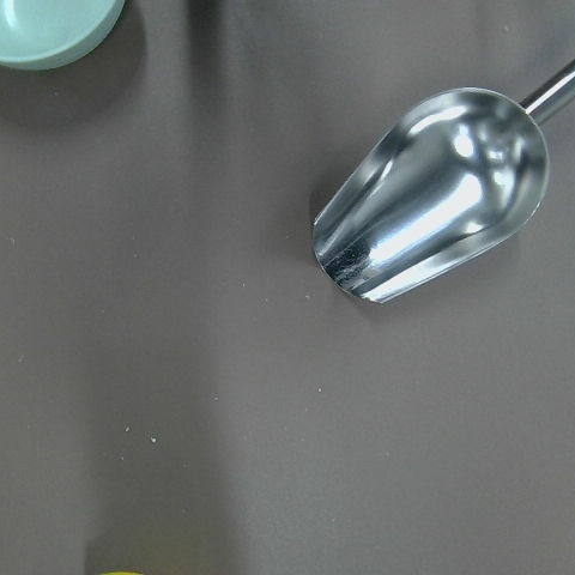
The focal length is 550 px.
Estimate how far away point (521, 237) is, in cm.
37.2
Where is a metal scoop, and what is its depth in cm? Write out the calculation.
Position in the image: (453, 180)
Endpoints: (437, 95), (511, 233)
Apparent size = √((511 − 437)² + (233 − 95)²) = 157 px
True size ≈ 9.6 cm
Depth = focal length × true size ÷ apparent size = 550 × 9.6 ÷ 157 = 33.6 cm
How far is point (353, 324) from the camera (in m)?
0.376
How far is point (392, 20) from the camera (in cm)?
37.9
